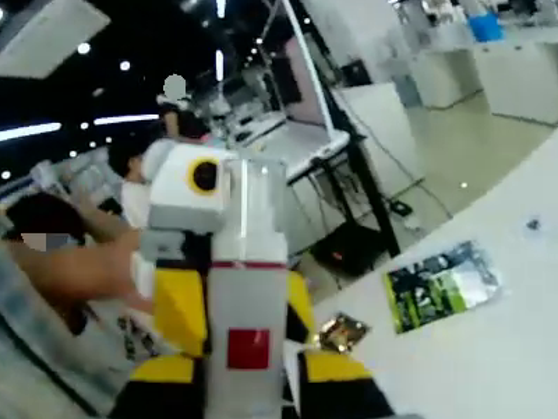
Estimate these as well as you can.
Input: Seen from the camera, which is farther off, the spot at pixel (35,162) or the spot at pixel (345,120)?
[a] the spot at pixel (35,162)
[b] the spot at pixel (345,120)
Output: [a]
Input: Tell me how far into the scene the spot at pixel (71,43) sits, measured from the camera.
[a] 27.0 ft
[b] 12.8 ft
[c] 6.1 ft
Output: [c]
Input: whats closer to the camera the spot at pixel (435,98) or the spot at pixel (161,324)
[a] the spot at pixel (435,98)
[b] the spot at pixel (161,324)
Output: [b]
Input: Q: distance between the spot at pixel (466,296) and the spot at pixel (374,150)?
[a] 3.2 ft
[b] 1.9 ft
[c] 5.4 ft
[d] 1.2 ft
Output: [c]
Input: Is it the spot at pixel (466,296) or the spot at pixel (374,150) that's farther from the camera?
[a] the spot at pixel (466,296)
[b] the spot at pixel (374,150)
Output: [b]
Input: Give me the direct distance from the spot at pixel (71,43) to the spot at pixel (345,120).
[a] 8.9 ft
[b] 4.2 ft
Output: [a]
